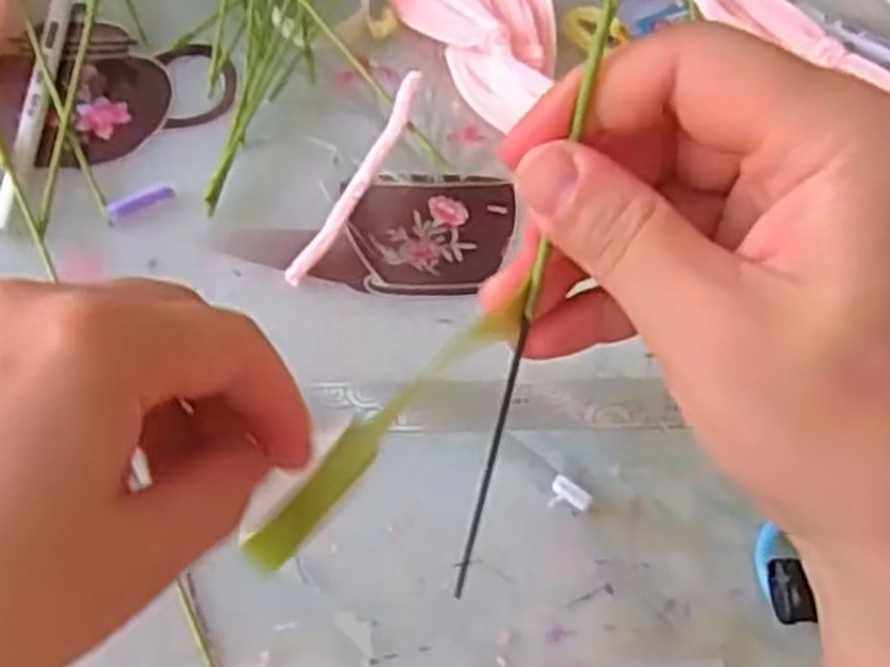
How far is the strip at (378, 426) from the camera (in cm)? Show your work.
Opposite edges: (518, 299), (254, 566)
Physical span ≈ 9.7 cm
Span in pixels = √((518 − 254)² + (566 − 299)²) = 375 px
Focal length ≈ 960 px
Distance from the camera = focal length × physical span / span in pixels = 960 × 9.7 / 375 = 24.8 cm
